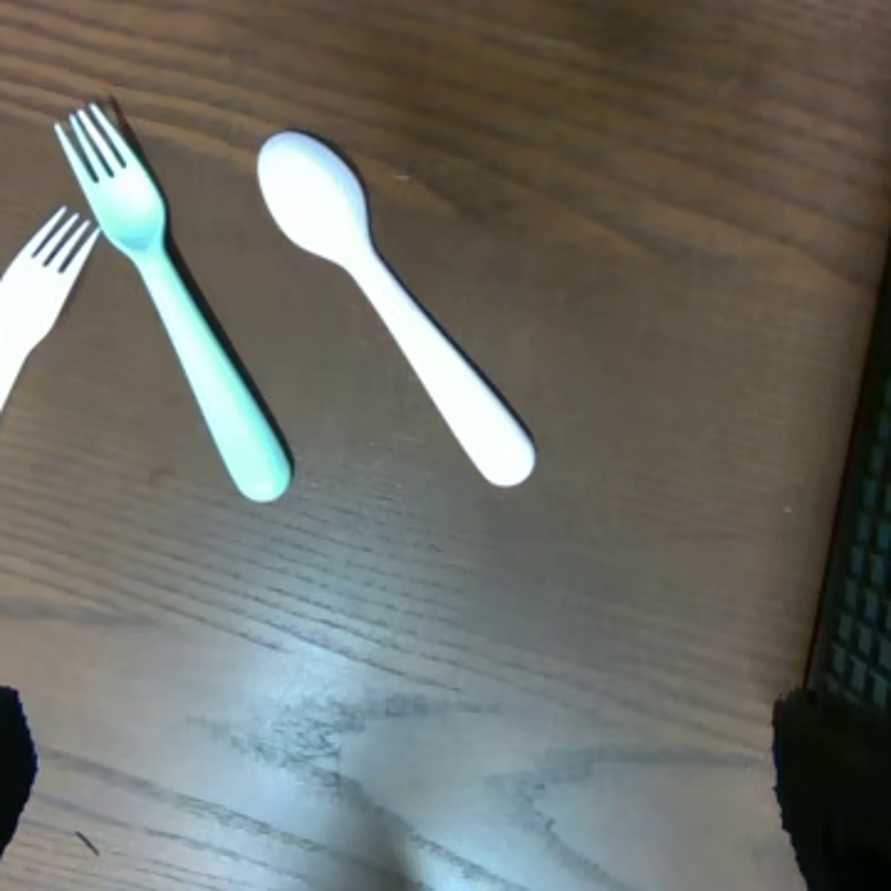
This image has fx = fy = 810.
claw alignment to the mint-green plastic fork @ <107, 169> (centimetres; count left and up as positive)	(10.9, 3.3)
the white fork @ <43, 273> horizontal side vs hand	left
camera range to the mint-green plastic fork @ <107, 169> (centimetres)	30.5
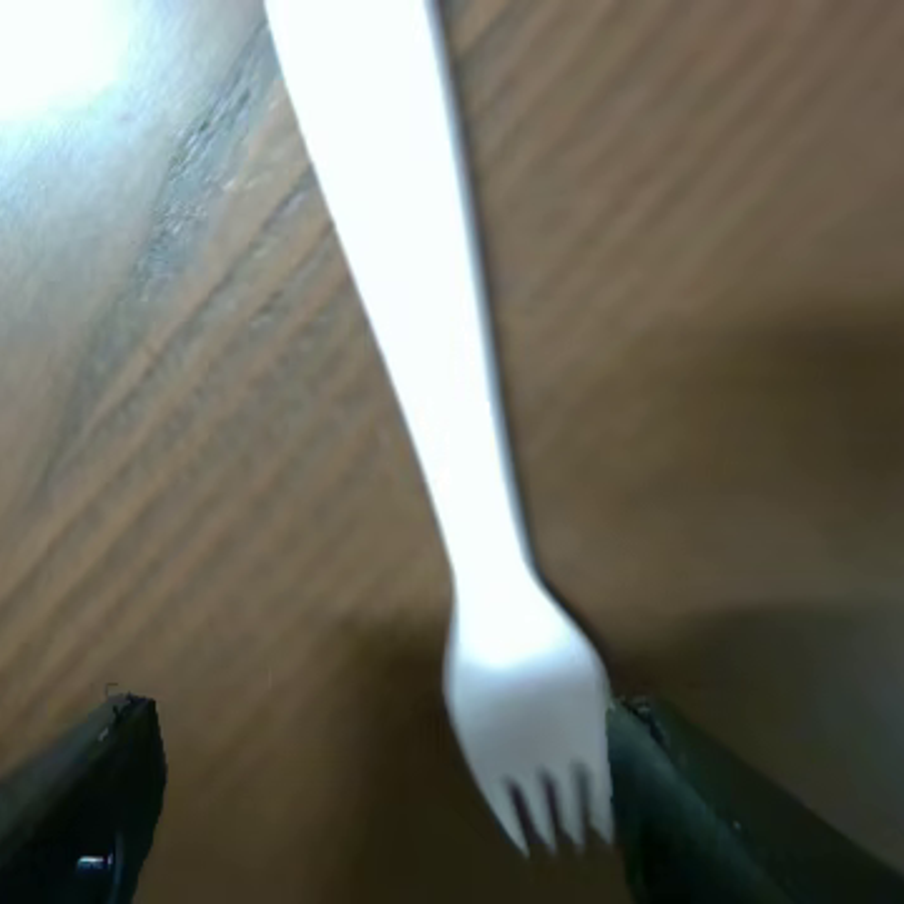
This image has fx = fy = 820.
claw alignment to the white fork @ <360, 46> (centimetres; positive means left and up)	(0.1, 7.3)
camera range to the white fork @ <360, 46> (centimetres)	11.7
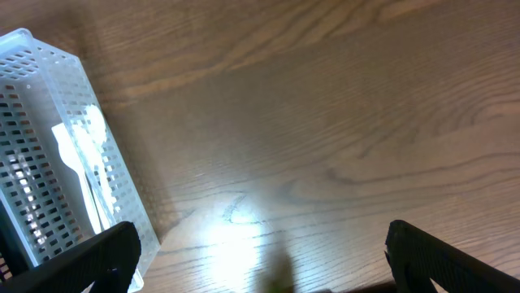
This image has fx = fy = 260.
camera range to the white basket @ <67, 106> (centimetres)	31.4
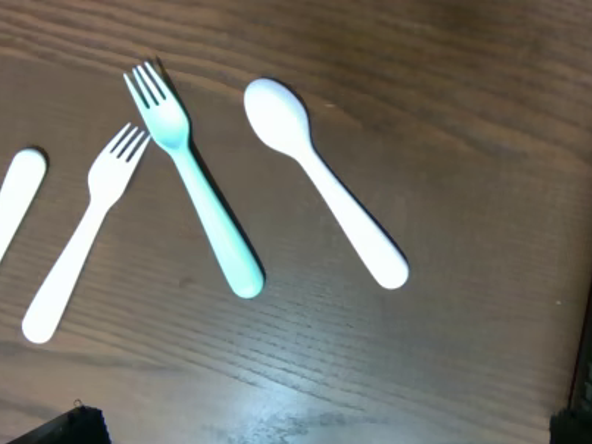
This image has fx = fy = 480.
camera range to the white fork @ <116, 162> (centimetres)	30.9
